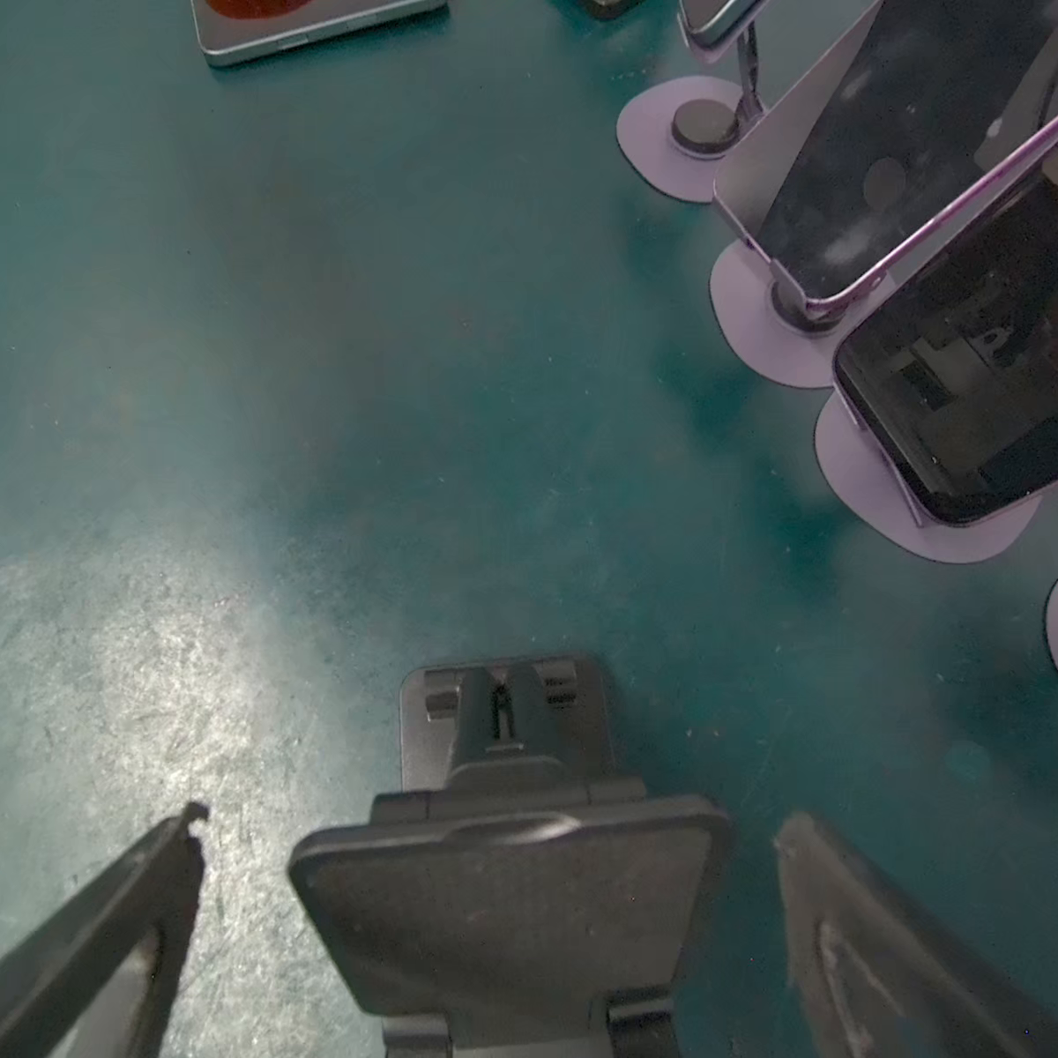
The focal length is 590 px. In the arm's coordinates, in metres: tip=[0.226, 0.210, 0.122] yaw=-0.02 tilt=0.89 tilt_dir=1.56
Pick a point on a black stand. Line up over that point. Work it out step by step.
Black stand: at (510, 906)
Spot straight below the gripper: (482, 850)
Offset right in the image ≈ 0.005 m
Offset up in the image ≈ -0.009 m
Image right, in the arm's axes = (cos(yaw), sin(yaw)) = (cos(-0.02), sin(-0.02)) = (1.000, -0.020)
Image up, in the arm's axes = (-sin(yaw), cos(yaw)) = (0.020, 1.000)
Move = offset right · image right + offset up · image up = 0.005 · (1.000, -0.020) + (-0.009) · (0.020, 1.000) = (0.005, -0.009) m
New position = tip + move = (0.226, 0.210) + (0.005, -0.009) = (0.231, 0.201) m
Length of the move = √(0.005² + (-0.009)²) = 0.010 m
Lined up before moving (within 0.02 m)? 0.010 < 0.02, so yes
